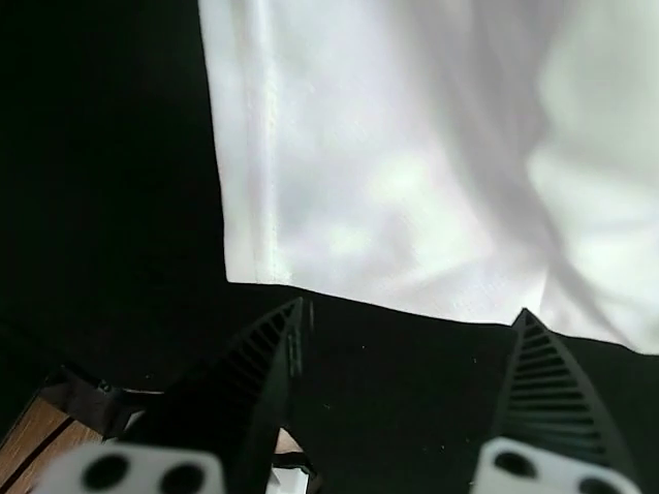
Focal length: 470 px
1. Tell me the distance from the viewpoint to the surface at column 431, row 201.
Approx. 14.0 cm.
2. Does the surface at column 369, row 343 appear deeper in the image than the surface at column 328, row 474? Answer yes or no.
No.
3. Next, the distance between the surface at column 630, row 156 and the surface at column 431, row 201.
Approx. 5.3 cm.
